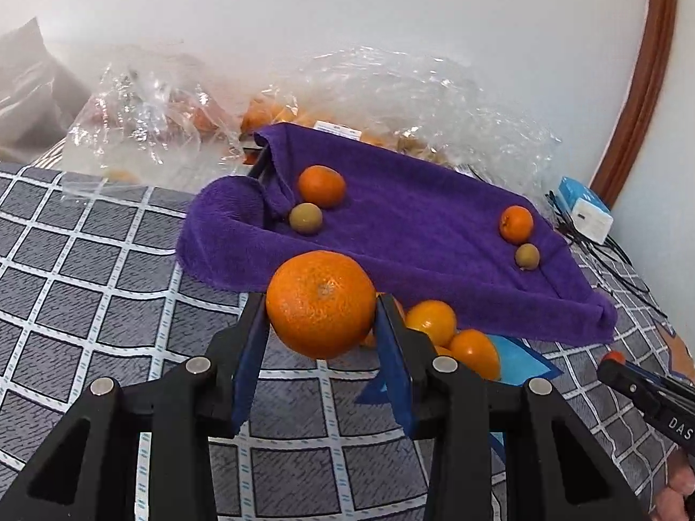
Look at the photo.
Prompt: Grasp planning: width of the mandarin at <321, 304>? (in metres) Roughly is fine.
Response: ~0.04m

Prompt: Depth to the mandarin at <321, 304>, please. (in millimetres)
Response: ~102mm

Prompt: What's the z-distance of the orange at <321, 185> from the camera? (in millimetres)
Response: ~268mm

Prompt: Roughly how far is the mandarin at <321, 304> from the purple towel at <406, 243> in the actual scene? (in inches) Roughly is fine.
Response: ~7in

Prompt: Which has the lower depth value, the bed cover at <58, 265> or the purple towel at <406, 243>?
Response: The bed cover

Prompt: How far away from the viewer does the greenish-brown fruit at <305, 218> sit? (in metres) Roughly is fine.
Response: ~0.24m

